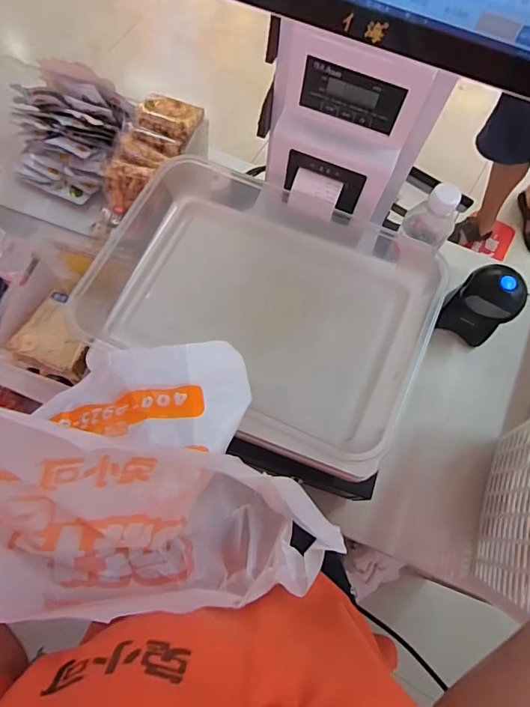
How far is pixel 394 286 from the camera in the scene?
532 millimetres

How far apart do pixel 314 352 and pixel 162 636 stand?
0.314 m

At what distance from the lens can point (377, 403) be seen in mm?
489

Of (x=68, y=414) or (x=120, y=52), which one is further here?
(x=120, y=52)

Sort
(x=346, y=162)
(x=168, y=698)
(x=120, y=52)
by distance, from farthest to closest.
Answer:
(x=120, y=52) → (x=346, y=162) → (x=168, y=698)

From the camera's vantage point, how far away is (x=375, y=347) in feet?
1.701

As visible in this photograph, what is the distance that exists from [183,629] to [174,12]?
6.747 ft

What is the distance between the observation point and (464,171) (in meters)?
1.655

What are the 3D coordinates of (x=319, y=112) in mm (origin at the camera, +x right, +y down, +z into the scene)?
(58, -255, 490)

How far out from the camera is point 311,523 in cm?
41.7

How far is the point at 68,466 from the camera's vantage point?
1.086 ft

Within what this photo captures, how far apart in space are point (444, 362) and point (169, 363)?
0.472 metres

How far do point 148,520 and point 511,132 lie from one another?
1372 mm

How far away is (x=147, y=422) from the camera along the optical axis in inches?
16.23

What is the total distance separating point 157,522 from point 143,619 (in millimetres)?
104

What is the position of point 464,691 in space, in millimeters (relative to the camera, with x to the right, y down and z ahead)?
(167, 282, 385)

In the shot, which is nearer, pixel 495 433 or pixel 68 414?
pixel 68 414

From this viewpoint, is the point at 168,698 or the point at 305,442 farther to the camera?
the point at 305,442

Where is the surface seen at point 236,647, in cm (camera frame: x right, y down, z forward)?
(-1.8, 18.5, 29.1)

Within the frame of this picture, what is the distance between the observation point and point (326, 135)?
50.0 cm

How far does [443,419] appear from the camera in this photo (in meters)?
0.705

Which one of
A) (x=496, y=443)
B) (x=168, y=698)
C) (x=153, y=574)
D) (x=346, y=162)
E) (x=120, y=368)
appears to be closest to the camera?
(x=168, y=698)

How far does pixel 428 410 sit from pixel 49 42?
208.1 centimetres
